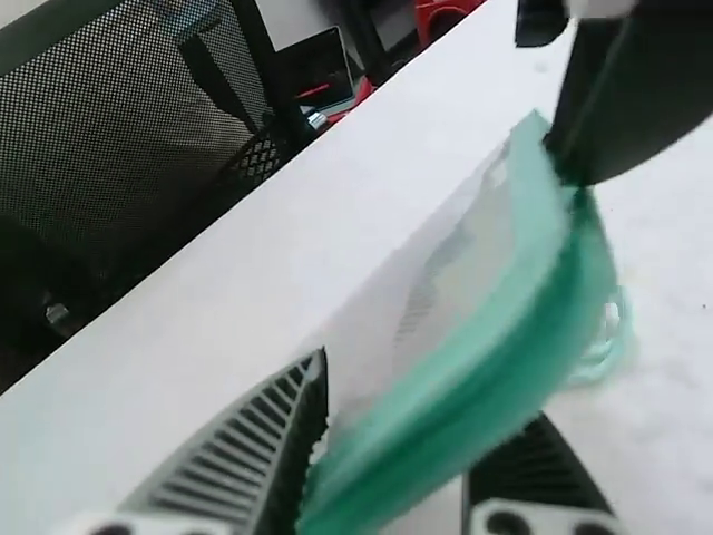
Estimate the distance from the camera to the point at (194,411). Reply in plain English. About 31.9 cm from the camera.
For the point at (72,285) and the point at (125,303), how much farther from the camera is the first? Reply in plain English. It's 24.5 cm deeper.
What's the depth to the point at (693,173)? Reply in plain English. 29.1 cm.
